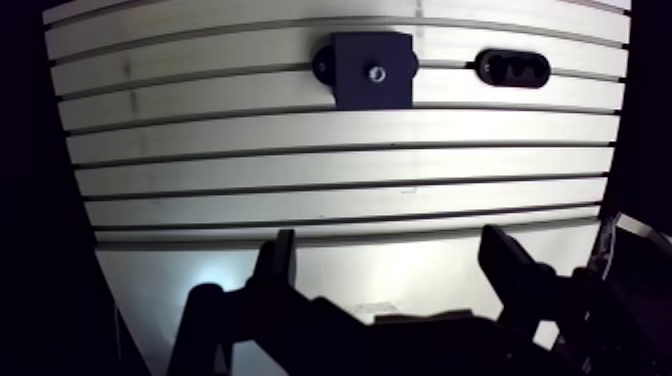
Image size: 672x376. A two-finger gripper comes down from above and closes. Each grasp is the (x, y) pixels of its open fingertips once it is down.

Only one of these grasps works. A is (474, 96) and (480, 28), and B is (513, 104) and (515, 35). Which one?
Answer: B

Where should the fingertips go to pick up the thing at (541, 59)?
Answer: [[513, 94], [517, 45]]

